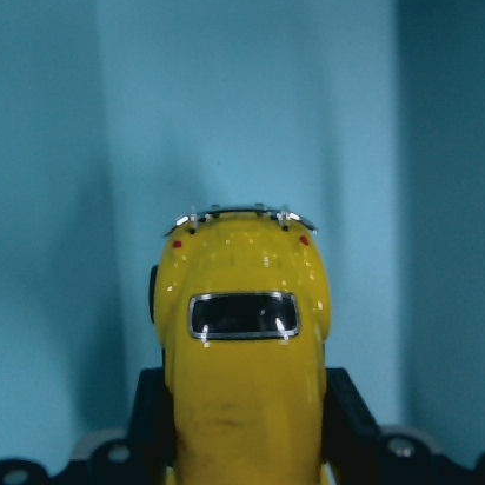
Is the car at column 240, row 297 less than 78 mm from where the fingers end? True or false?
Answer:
True.
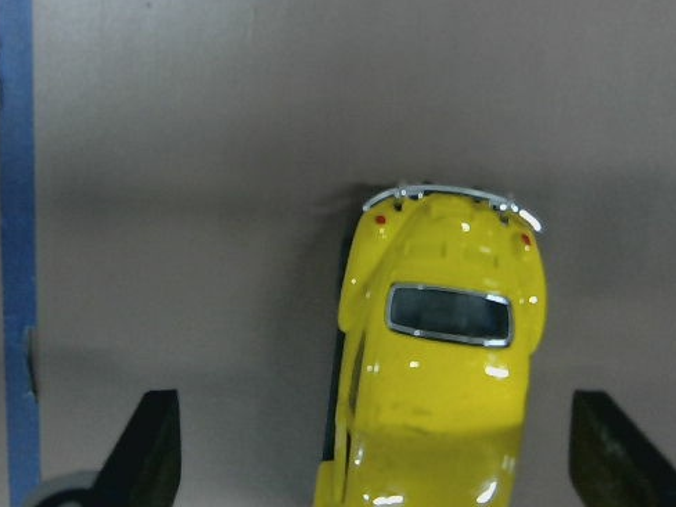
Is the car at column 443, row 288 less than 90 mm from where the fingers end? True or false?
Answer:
True.
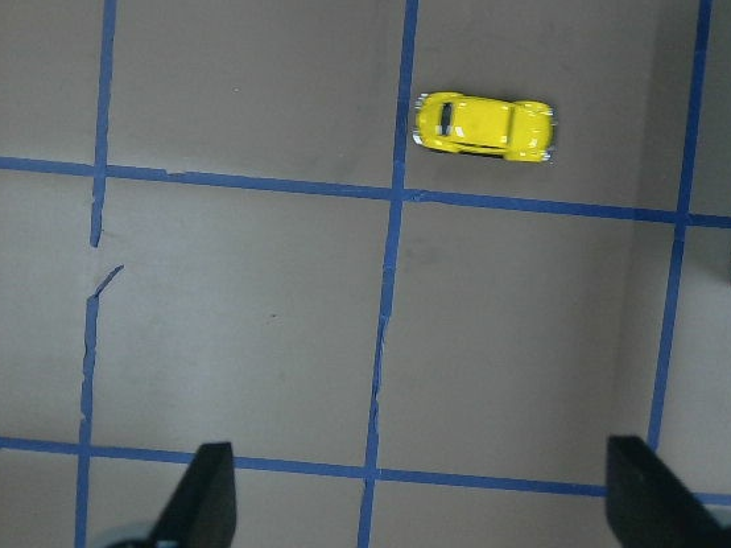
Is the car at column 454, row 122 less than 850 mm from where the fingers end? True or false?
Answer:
True.
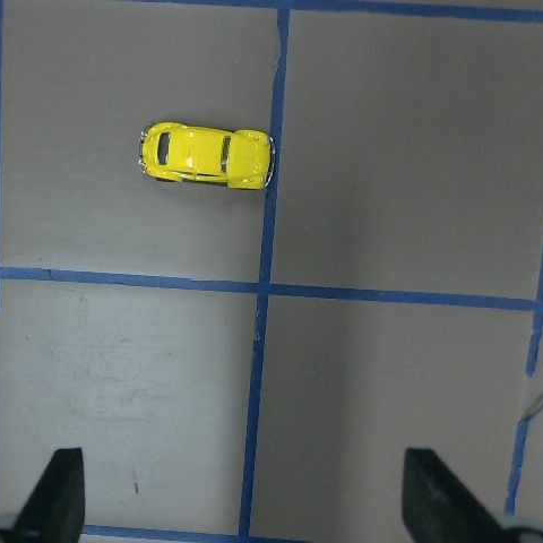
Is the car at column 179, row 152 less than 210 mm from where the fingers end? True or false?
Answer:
False.
